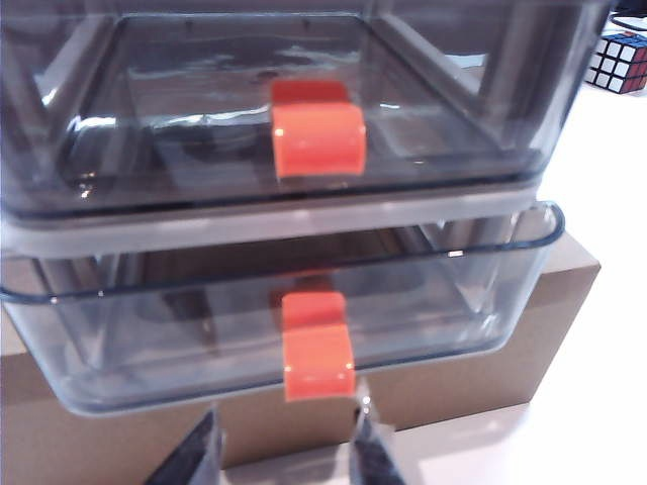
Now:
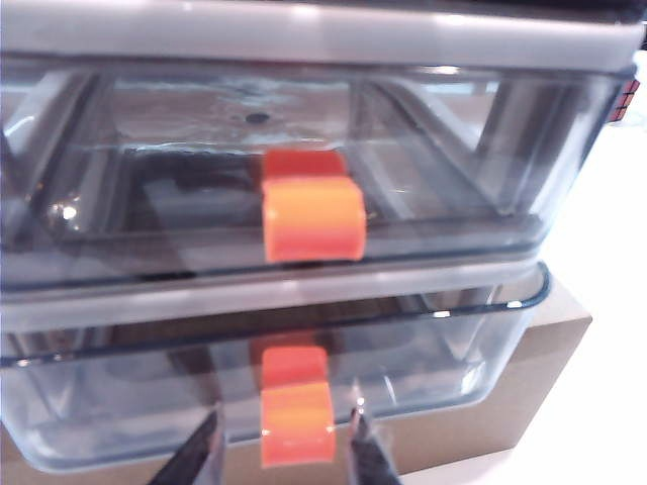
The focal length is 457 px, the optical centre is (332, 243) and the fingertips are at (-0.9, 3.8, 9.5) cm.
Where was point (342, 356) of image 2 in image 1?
[357, 299]
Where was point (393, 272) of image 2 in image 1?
[400, 201]
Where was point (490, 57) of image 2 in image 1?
out of view
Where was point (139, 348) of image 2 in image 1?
[165, 286]
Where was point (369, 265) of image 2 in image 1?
[376, 195]
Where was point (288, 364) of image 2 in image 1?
[308, 307]
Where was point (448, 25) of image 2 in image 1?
out of view
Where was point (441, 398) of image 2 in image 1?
[456, 345]
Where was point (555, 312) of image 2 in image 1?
[564, 260]
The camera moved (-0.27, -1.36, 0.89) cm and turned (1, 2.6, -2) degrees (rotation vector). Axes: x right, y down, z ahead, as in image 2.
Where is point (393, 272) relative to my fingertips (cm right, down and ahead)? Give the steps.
In image 1: (400, 201)
Lens distortion: small
Without the rotation = (400, 201) rotated by (-1, -2.6, 2) degrees = (380, 211)
Parallax in y = 211 - 272 = -61 px
Pixels from centre = 211 - 243 = -32 px
Depth = (focal length · move down - pixels from centre · move ahead) / parallax = (457 · (-1.36) - (-32) · 0.89) / (-61) = (-621.52 - (-28.48)) / (-61) = -593.04 / (-61) = 9.7 cm
Right of the camera = (x - centre x) · depth / focal length = (393 - 332) · 9.7 / 457 = 1.3 cm
Down from the camera = (y - centre y) · depth / focal length = (272 - 243) · 9.7 / 457 = 0.6 cm
From the fingertips = (right, down, depth) - fingertips = (1.3, 0.6, 9.7) - (-0.9, 3.8, 9.5) = (2.2, -3.2, 0.2) cm
Is that point where the fingertips would close? no
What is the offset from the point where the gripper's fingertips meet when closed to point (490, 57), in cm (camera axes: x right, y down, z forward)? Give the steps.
In image 1: out of view, so can't triangulate
Depth by eye ≈ 8.2 cm
Right of the camera = (x - centre x) · depth / focal length = (490 - 332) · 8.2 / 457 = 2.8 cm
Down from the camera = (y - centre y) · depth / focal length = (57 - 243) · 8.2 / 457 = -3.3 cm
From the fingertips = (right, down, depth) - fingertips = (2.8, -3.3, 8.2) - (-0.9, 3.8, 9.5) = (3.7, -7.1, -1.3) cm
Is that point where the fingertips would close? no
